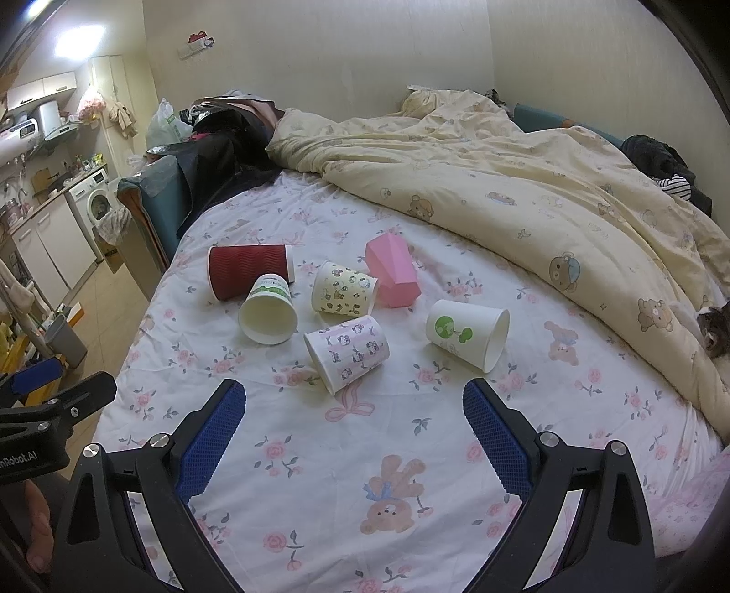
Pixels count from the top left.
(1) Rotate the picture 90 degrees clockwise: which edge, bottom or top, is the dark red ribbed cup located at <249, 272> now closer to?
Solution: Top
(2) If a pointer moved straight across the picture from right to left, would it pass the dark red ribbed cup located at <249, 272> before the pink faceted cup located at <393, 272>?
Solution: No
